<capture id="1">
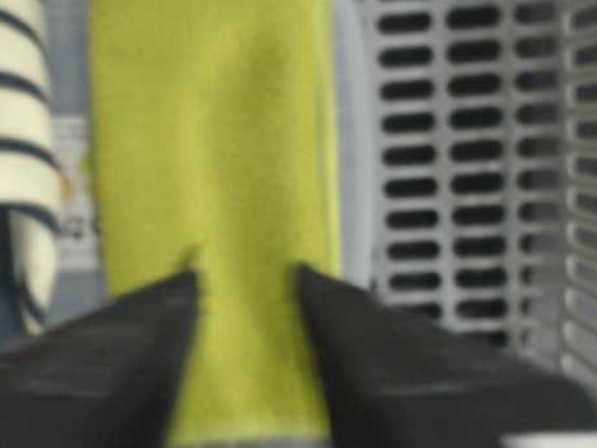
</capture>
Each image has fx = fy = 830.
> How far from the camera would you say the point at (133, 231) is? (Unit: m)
That's 0.265 m.
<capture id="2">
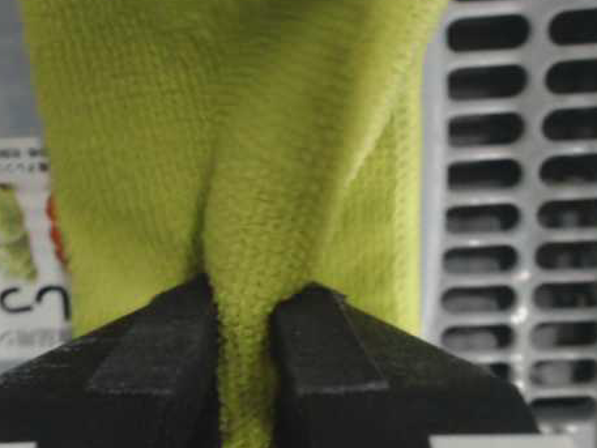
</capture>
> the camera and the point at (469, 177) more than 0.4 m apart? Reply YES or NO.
NO.
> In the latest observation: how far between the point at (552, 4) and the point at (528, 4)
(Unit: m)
I get 0.006 m.
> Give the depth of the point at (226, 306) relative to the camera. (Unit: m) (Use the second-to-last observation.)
I'd say 0.266 m.
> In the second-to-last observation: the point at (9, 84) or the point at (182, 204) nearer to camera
The nearer one is the point at (9, 84).
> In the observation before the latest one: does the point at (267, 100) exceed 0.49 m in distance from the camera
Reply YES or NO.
NO.
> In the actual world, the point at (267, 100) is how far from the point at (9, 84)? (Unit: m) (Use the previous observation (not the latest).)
~0.077 m
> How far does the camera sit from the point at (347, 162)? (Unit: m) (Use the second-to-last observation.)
0.292 m.
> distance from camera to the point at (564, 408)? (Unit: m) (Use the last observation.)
I'd say 0.248 m.
